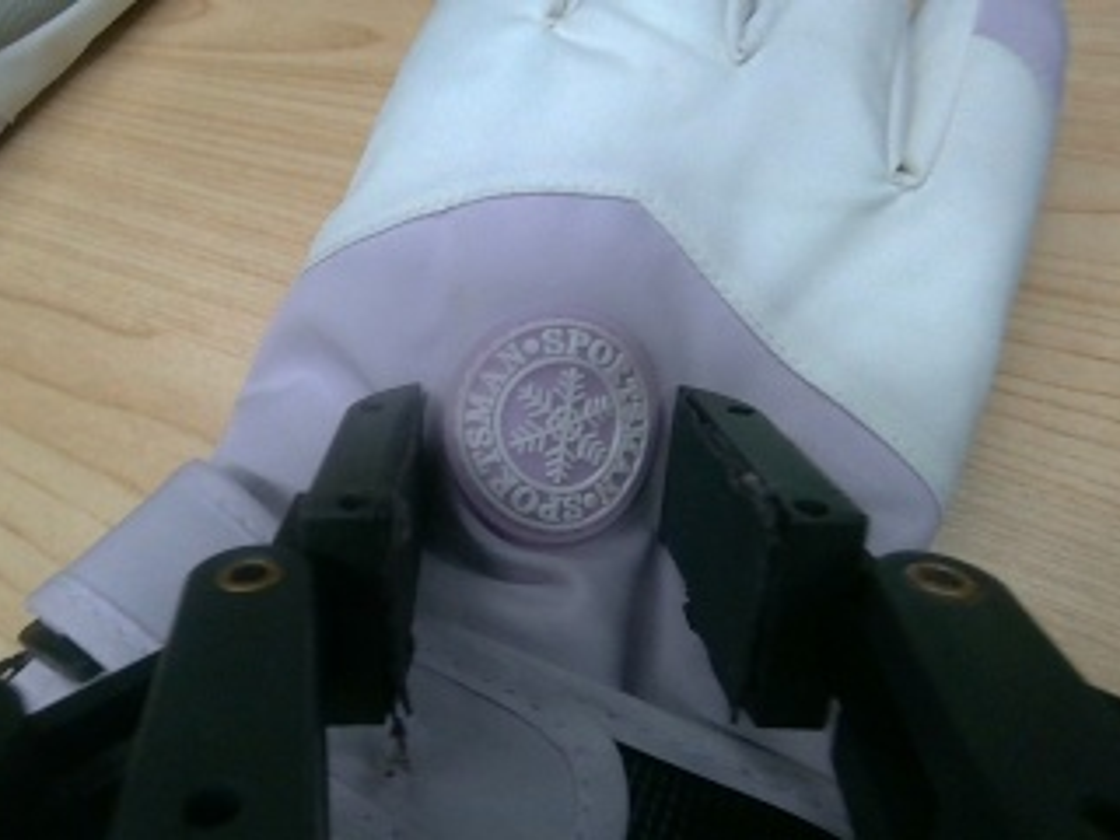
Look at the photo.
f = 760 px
Input: Can the hand, opened 10 mm, get around the round embossed seal at (551,411)? True or false?
Output: False
